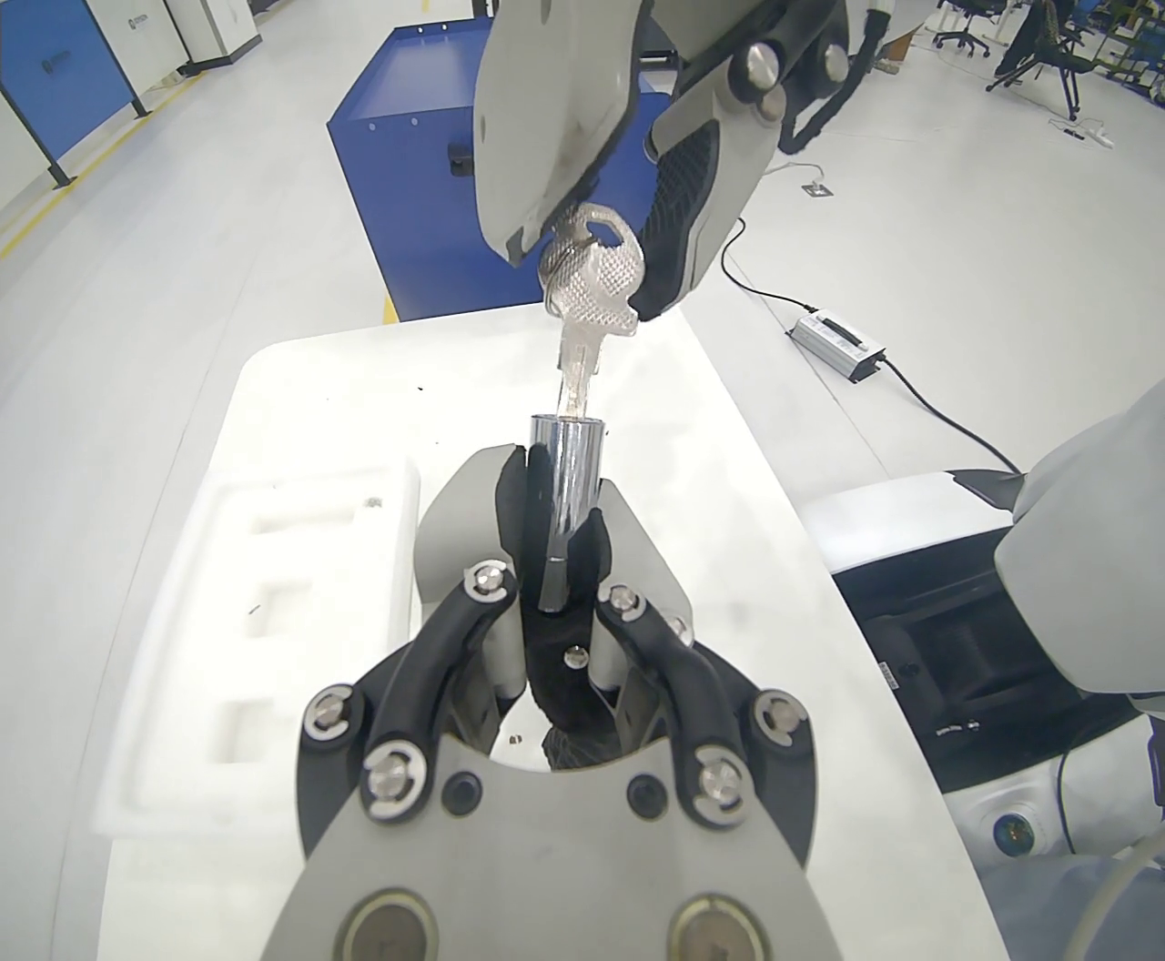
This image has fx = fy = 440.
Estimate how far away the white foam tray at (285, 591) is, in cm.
33.4
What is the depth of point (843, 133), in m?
2.472
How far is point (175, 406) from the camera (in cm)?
138.9
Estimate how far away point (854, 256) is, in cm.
175.6
